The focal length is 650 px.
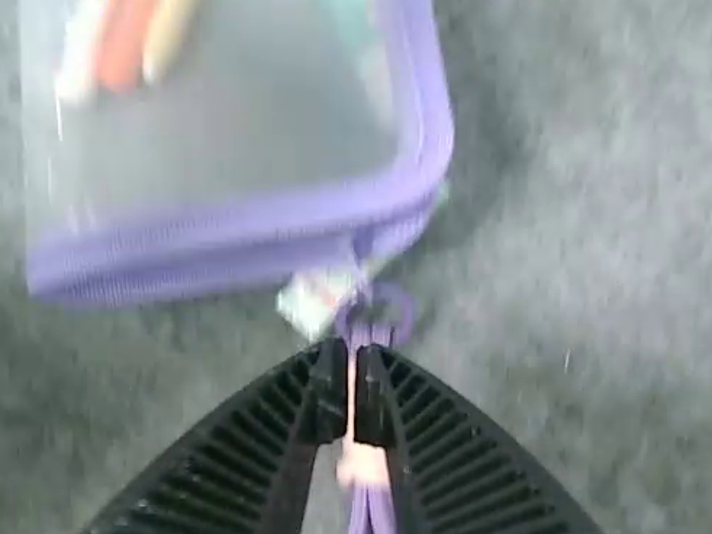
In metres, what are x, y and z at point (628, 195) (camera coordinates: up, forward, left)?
(0.023, 0.203, -0.087)

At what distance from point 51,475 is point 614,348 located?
0.559 ft

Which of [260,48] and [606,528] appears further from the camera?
[260,48]

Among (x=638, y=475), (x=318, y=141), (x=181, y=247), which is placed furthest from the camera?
(x=318, y=141)

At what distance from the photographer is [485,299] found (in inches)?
7.87

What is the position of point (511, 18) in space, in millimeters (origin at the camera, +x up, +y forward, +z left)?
(85, 220, -53)

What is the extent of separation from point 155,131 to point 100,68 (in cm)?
3.0

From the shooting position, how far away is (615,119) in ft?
0.685

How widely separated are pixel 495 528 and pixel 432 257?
0.413ft

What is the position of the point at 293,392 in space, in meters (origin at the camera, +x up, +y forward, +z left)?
(-0.022, 0.115, 0.011)

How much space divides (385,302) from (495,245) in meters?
0.039

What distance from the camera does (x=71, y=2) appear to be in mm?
233

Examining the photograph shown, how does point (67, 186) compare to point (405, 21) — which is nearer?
point (405, 21)

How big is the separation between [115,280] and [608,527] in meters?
0.154

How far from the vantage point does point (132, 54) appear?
0.744ft

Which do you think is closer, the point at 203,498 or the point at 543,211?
the point at 203,498

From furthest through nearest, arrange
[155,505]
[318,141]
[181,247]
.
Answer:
[318,141]
[181,247]
[155,505]

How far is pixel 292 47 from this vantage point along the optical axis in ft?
0.733

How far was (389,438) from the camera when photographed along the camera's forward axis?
0.111 meters

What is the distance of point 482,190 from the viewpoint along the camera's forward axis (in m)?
0.207

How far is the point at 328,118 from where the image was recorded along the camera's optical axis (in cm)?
21.7

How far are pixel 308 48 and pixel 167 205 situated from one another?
7.0 cm

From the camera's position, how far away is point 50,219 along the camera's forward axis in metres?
0.216
